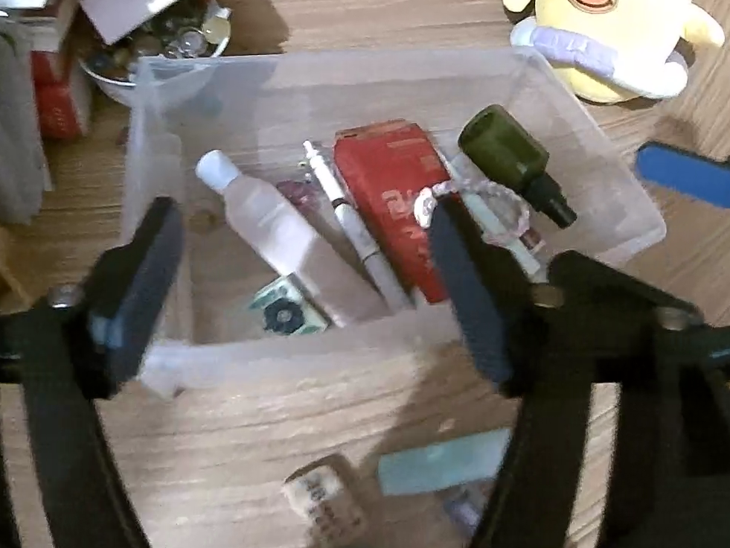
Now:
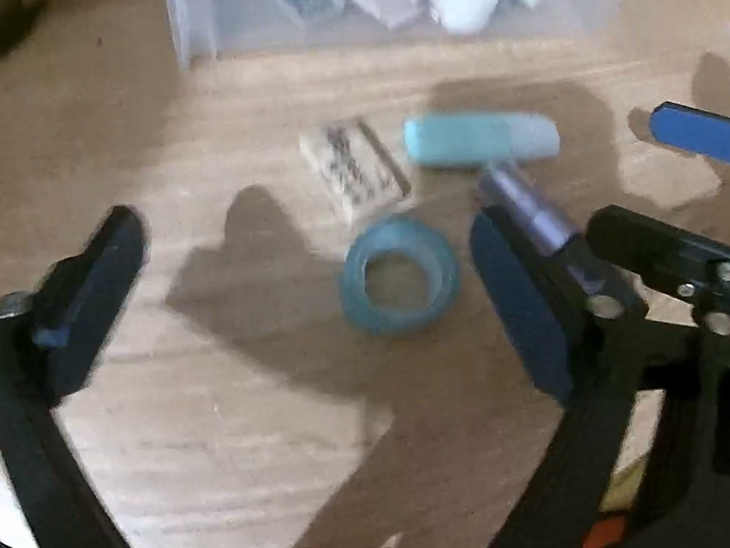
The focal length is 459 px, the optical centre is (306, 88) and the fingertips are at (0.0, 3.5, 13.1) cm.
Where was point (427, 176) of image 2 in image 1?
[398, 502]
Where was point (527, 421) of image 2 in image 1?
out of view
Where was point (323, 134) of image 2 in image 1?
[302, 483]
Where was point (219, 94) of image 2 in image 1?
[203, 429]
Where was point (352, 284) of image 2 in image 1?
out of view
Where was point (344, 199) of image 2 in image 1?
[320, 536]
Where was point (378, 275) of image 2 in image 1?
out of view
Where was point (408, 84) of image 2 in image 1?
[389, 409]
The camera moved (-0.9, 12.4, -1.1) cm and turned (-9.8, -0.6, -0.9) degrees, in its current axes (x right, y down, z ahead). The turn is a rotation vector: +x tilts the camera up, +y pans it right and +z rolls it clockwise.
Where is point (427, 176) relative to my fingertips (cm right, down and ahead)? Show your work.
Match in image 1: (398, 502)
Lens distortion: too large to triangulate
Depth ≈ 18.2 cm
Right of the camera ≈ 5.0 cm
Down from the camera ≈ 3.6 cm
Offset = (right, down, depth) - fingertips = (5.0, 3.6, 18.2) - (0.0, 3.5, 13.1) = (5.0, 0.1, 5.1) cm
Would the fingertips close on that exact spot? no
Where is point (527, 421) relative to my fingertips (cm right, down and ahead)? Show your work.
Match in image 1: out of view, so can't triangulate
Depth ≈ 11.5 cm
Right of the camera ≈ 7.8 cm
Down from the camera ≈ 11.7 cm
Offset = (right, down, depth) - fingertips = (7.8, 11.7, 11.5) - (0.0, 3.5, 13.1) = (7.8, 8.2, -1.6) cm
Would the fingertips close on that exact spot? no
